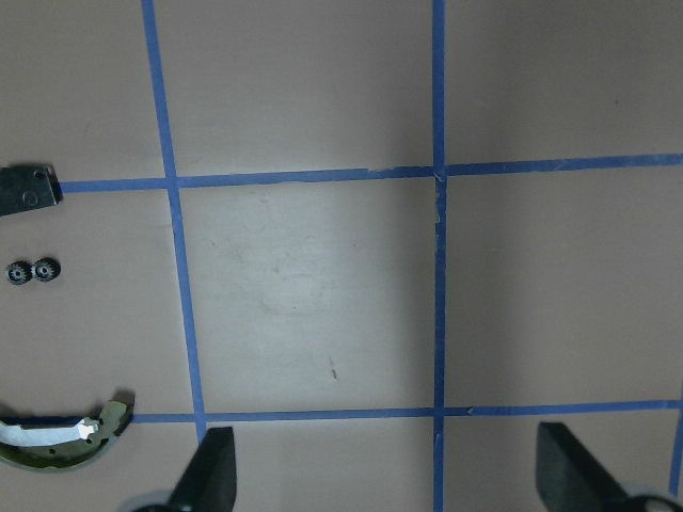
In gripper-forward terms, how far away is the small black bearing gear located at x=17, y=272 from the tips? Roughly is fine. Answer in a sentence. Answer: It's 30cm.
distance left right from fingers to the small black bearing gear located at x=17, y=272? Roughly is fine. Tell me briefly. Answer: Probably 32cm left.
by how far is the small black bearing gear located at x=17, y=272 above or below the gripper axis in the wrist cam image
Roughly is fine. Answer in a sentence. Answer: The small black bearing gear located at x=17, y=272 is 1cm up.
